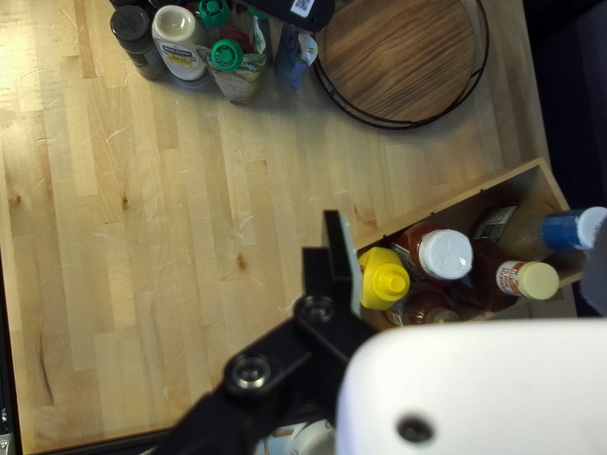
What distance separates pixel [57, 167] from the camera?
approx. 57.2 cm
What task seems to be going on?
Sorting condiment bottles
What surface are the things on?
They are on a light wooden tabletop.
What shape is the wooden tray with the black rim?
The tray is round.
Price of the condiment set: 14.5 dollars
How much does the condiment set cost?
The condiment set costs 14.5 dollars.
